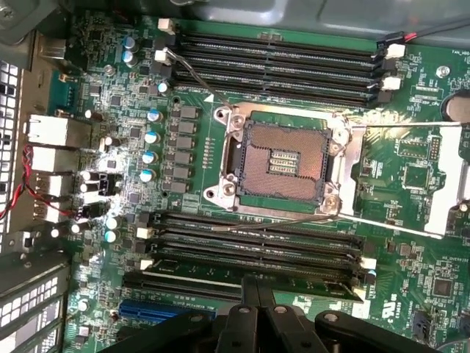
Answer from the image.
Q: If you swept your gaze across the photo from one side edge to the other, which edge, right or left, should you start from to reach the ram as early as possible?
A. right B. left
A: A
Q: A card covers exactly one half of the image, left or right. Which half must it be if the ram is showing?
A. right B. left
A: B
